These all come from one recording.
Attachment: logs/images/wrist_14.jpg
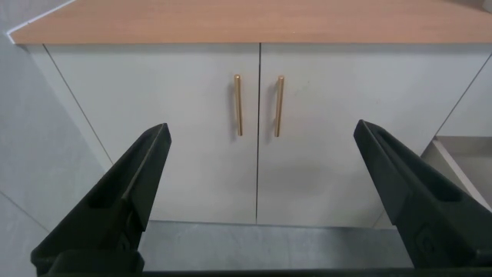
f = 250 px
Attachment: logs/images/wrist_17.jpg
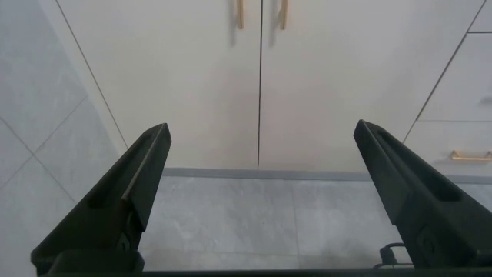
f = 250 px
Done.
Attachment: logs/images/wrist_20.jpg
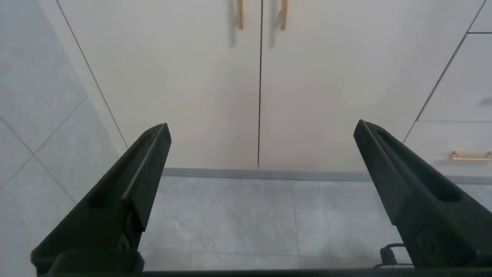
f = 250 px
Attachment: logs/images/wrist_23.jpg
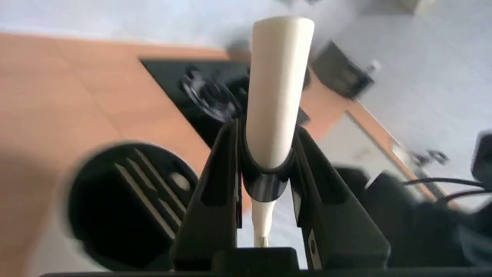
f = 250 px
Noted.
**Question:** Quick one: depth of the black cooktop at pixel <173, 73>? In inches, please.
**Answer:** 29.3 inches

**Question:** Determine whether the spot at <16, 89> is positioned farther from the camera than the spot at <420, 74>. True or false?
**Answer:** False

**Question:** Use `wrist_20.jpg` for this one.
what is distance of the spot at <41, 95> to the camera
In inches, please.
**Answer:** 20.4 inches

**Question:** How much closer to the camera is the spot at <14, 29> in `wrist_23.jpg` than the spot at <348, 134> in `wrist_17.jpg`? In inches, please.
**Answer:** 8.4 inches

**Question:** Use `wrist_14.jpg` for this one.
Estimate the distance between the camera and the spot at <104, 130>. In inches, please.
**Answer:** 24.1 inches

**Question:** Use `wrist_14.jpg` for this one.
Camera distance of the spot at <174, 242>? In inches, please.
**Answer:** 40.0 inches

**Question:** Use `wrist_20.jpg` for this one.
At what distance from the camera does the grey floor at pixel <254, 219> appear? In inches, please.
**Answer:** 33.7 inches

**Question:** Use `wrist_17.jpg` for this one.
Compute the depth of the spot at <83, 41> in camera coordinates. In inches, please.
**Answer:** 21.8 inches

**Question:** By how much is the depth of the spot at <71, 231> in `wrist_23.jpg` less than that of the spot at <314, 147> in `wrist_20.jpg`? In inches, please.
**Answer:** 22.5 inches

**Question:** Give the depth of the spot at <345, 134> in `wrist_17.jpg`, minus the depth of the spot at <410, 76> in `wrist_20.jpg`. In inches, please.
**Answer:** 5.3 inches

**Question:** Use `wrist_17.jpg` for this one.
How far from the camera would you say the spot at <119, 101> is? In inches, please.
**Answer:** 26.1 inches

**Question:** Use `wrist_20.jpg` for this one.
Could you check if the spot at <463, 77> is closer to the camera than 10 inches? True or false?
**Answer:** False

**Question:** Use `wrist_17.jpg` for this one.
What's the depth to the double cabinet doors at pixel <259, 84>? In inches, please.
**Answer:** 24.0 inches

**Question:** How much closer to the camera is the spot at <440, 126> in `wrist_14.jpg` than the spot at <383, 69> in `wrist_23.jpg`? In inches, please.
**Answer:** 50.4 inches

